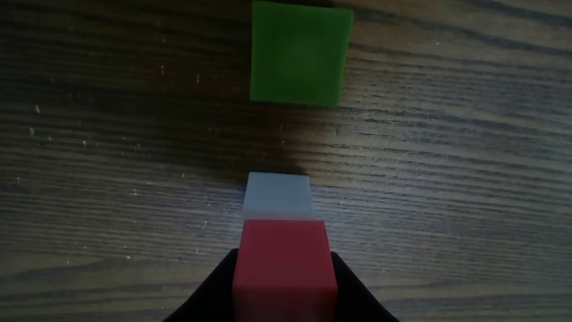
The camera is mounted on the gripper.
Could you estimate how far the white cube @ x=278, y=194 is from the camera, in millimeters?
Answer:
Roughly 110 mm from the viewpoint.
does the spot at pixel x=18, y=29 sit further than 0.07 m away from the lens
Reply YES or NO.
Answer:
YES
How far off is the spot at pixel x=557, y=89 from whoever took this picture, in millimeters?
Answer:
It's roughly 108 mm from the lens.
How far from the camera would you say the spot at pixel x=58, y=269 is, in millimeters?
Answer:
I'd estimate 152 mm.
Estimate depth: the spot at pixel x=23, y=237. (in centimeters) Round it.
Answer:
About 14 cm.
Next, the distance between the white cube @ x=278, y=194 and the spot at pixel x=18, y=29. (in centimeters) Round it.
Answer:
Roughly 11 cm in a straight line.
